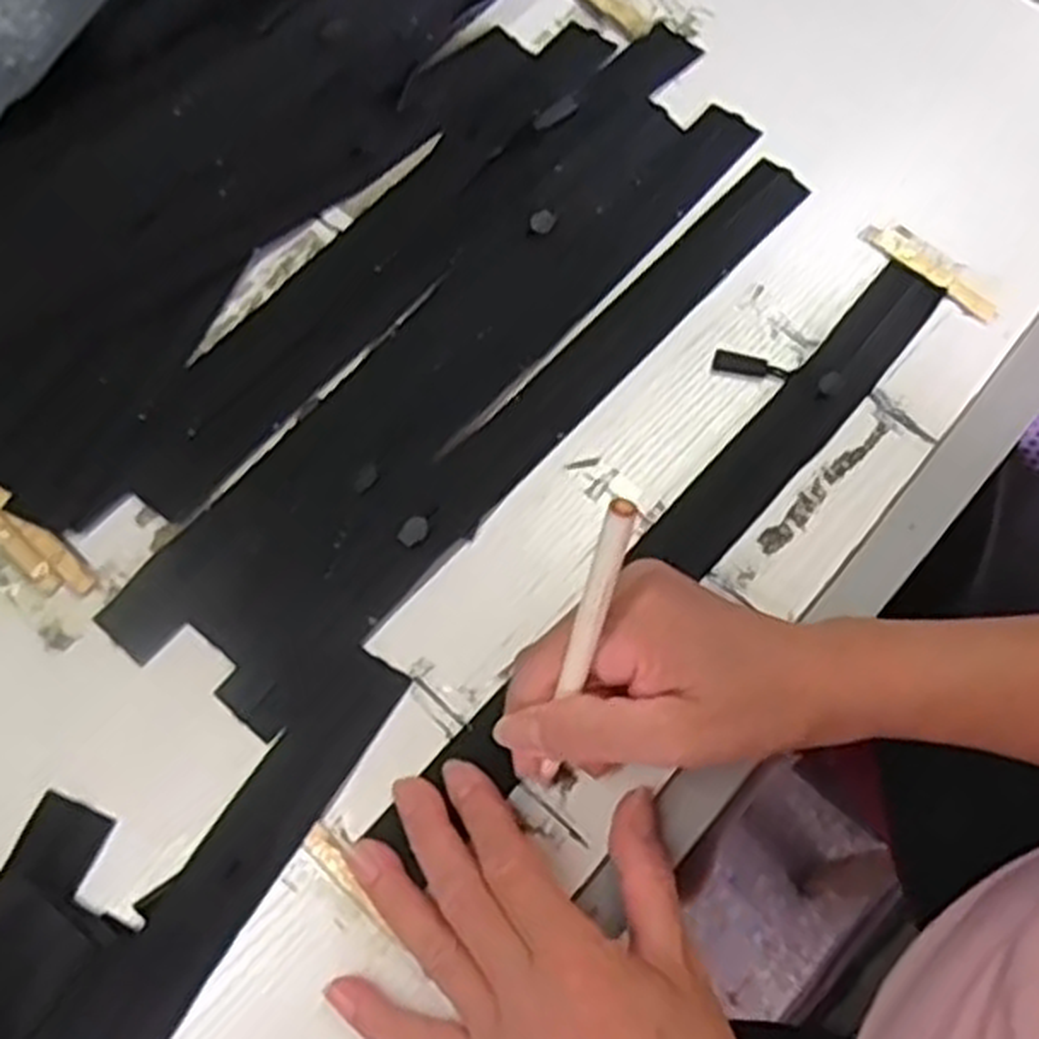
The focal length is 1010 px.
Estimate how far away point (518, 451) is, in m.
0.44
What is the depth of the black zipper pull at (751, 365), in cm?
45.3
